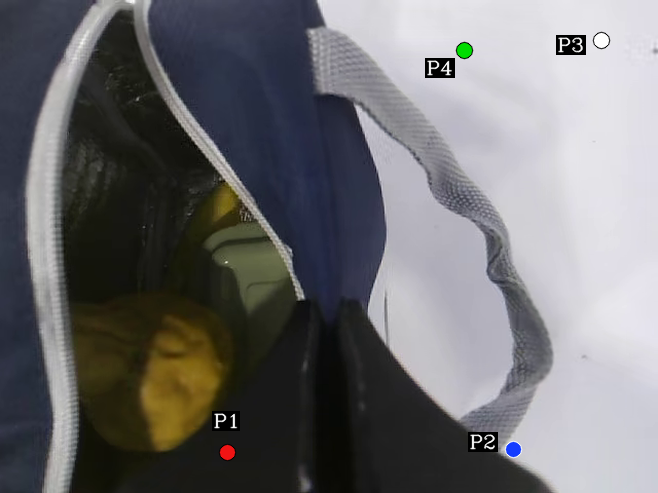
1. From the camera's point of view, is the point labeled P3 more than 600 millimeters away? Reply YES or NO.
NO
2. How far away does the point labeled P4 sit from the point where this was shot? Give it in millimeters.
~357 millimeters
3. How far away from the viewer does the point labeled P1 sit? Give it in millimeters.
~64 millimeters
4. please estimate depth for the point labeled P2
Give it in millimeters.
~286 millimeters
